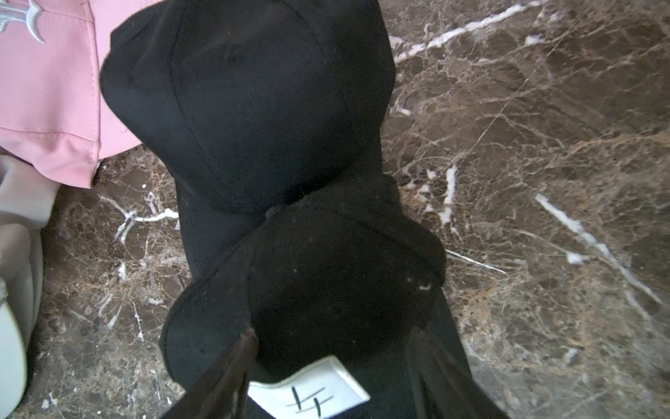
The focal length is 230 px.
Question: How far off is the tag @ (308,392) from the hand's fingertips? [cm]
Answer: 2.7

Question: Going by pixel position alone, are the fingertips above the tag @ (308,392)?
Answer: yes

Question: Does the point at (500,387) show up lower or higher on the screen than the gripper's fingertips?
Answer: lower

